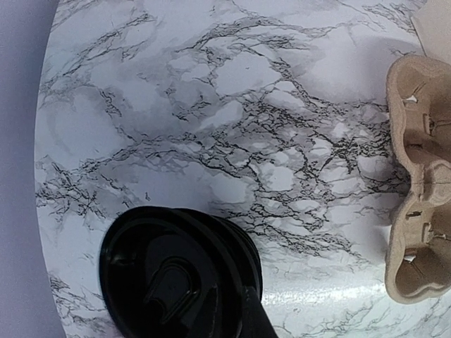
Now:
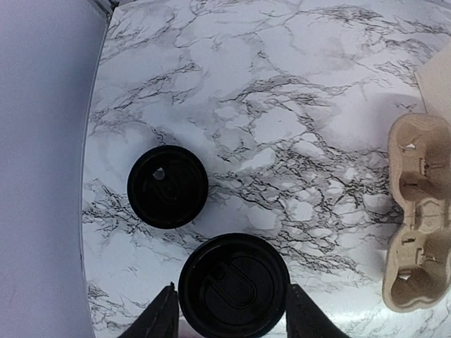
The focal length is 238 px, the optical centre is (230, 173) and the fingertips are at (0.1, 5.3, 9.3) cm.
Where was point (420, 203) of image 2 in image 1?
[430, 166]
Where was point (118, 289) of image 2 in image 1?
[78, 279]
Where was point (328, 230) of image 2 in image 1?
[315, 202]
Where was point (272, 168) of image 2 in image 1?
[239, 125]
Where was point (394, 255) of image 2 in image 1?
[401, 233]
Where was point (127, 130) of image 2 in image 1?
[75, 97]
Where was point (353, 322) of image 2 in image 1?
[348, 313]
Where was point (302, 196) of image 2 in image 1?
[279, 159]
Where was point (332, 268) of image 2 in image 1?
[322, 250]
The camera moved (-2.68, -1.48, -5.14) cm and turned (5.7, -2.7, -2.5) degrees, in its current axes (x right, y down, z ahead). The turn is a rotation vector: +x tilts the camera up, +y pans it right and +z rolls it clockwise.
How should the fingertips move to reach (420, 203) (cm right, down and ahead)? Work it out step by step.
Match in image 1: (430, 166)
Lens distortion: too large to triangulate
Depth ≈ 18.7 cm
Right of the camera ≈ 19.3 cm
Down from the camera ≈ 3.0 cm
From the fingertips = (right, down, depth) - fingertips = (19.3, 3.0, 18.7) - (0.1, 5.3, 9.3) = (19.2, -2.3, 9.4) cm
Between the fingers? no
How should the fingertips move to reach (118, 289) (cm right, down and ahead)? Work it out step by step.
Match in image 1: (78, 279)
Lens distortion: too large to triangulate
Depth ≈ 27.3 cm
Right of the camera ≈ -15.1 cm
Down from the camera ≈ 15.7 cm
From the fingertips = (right, down, depth) - fingertips = (-15.1, 15.7, 27.3) - (0.1, 5.3, 9.3) = (-15.2, 10.4, 18.0) cm
Between the fingers? no
